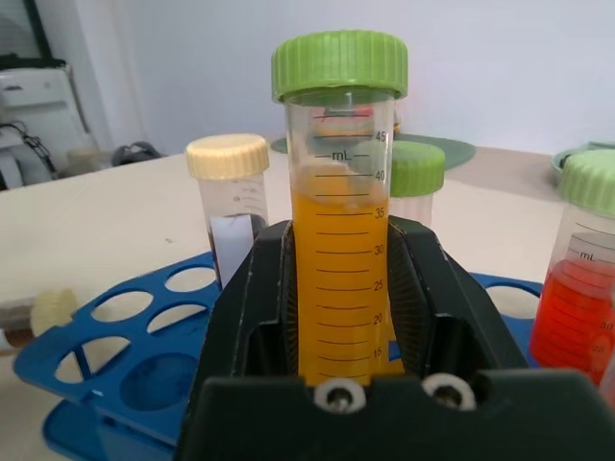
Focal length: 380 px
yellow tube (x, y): (x=335, y=288)
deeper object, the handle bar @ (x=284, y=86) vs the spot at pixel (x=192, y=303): Not in this picture.
